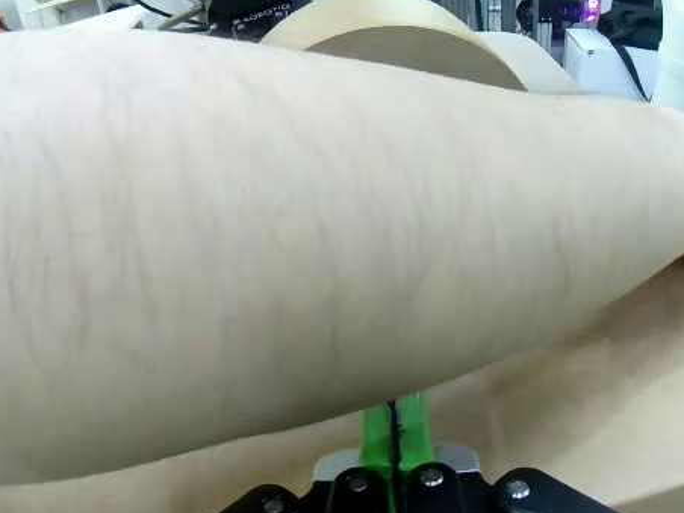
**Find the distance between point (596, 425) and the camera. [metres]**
0.157 metres

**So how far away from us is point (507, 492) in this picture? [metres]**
0.098 metres

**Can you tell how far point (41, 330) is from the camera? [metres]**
0.077 metres

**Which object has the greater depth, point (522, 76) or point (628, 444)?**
point (522, 76)

